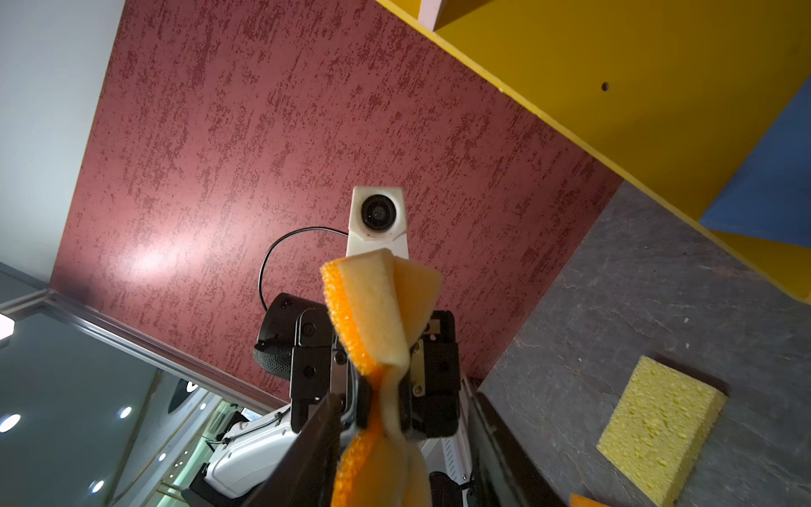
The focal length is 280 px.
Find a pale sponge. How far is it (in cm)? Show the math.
Position in the image: (668, 409)
Edge pixels: (631, 481), (685, 375)
Size in the image = sqrt((685 - 631)^2 + (481 - 375)^2) = 119 px
Physical size ≈ 11.9 cm
Depth = focal length * physical size / size in the image = 280 * 11.9 / 119 = 28.0 cm
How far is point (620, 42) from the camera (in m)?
0.203
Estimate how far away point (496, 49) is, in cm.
20.3
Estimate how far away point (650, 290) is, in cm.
38.7
